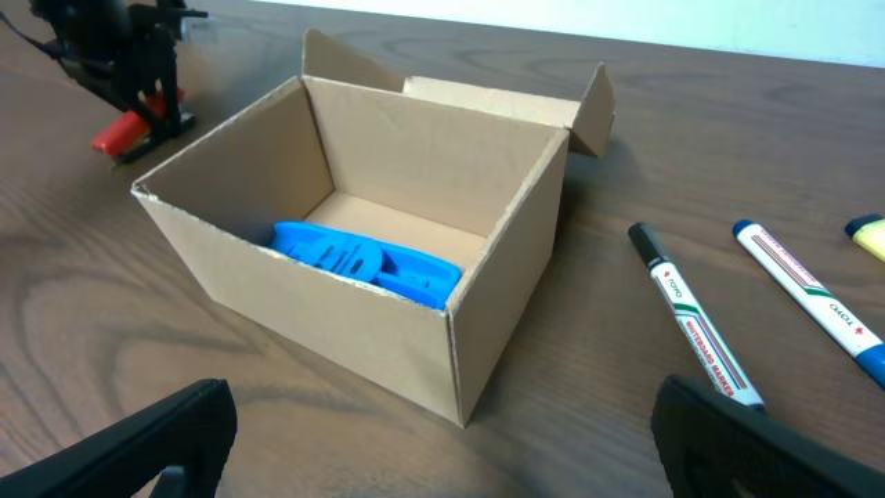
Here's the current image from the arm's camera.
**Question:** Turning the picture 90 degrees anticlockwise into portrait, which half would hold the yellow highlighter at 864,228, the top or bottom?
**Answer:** top

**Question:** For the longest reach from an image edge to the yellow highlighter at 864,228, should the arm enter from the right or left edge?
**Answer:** left

